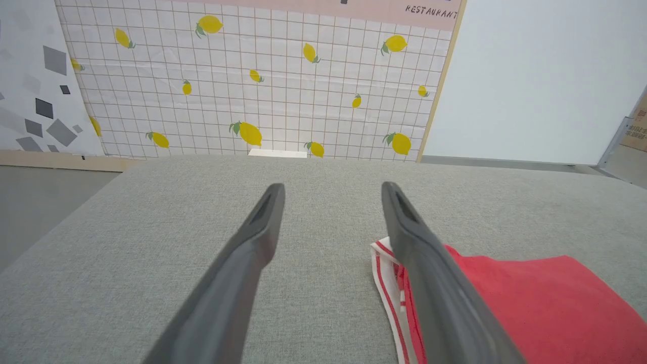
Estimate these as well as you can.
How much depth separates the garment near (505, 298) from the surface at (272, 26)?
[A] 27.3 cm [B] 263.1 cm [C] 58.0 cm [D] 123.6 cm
C
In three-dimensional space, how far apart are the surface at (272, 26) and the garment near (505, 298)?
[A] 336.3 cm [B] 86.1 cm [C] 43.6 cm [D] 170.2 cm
B
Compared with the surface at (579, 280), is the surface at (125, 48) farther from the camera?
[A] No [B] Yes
B
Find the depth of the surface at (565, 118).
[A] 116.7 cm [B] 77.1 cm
A
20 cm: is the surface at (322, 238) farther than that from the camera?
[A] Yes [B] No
A
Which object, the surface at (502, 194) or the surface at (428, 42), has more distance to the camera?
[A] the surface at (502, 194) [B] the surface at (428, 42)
B
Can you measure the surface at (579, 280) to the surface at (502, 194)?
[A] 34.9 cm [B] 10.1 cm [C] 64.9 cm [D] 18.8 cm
D
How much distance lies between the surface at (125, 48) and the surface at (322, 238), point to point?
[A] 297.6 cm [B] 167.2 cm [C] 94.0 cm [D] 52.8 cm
C
